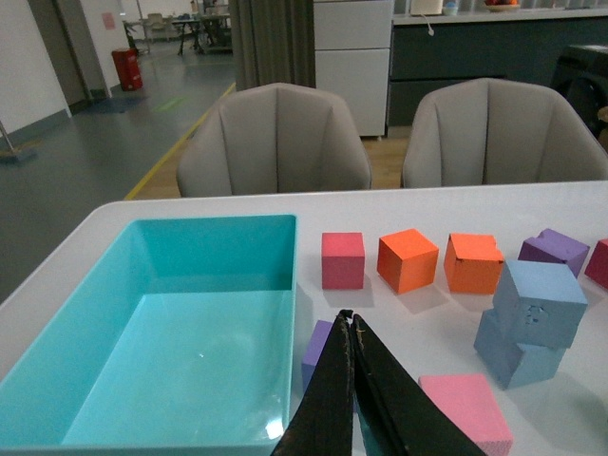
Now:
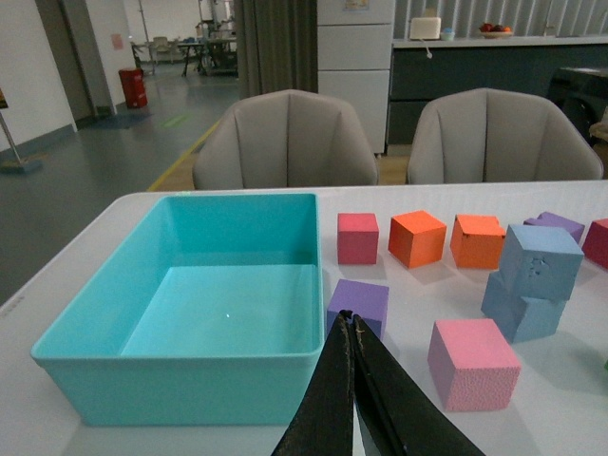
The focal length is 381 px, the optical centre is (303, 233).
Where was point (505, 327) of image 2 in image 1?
[500, 370]
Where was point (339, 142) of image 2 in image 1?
[330, 140]
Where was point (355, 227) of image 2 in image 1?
[340, 251]
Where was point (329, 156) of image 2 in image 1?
[320, 155]
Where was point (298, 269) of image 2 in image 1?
[279, 296]
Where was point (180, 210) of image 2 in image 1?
[152, 233]
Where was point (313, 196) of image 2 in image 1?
[294, 217]
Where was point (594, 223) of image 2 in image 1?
[599, 243]
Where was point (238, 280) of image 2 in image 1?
[215, 310]
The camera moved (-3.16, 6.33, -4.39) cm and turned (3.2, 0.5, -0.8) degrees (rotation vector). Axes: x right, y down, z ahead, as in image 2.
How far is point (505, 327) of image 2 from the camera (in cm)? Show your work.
Same point in image 1: (500, 370)
Lens distortion: small
Corrected for the turn = (500, 370) rotated by (-3.2, -0.5, 0.8) degrees = (498, 397)
Parallax in y = 397 − 327 = 70 px
Pixels from centre = 397 − 233 = 164 px
Depth = (focal length × move down − pixels from centre × move ahead) ÷ parallax = (381 × 6.33 − 164 × (-4.39)) ÷ 70 = (2411.73 − (-719.96)) ÷ 70 = 3131.69 ÷ 70 = 44.7 cm
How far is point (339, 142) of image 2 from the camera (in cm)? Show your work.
Same point in image 1: (330, 140)
Lens distortion: small
Corrected for the turn = (330, 140) rotated by (-3.2, -0.5, 0.8) degrees = (327, 163)
Parallax in y = 163 − 142 = 21 px
Pixels from centre = 163 − 233 = -70 px
Depth = (focal length × move down − pixels from centre × move ahead) ÷ parallax = (381 × 6.33 − (-70) × (-4.39)) ÷ 21 = (2411.73 − 307.3) ÷ 21 = 2104.43 ÷ 21 = 100.2 cm
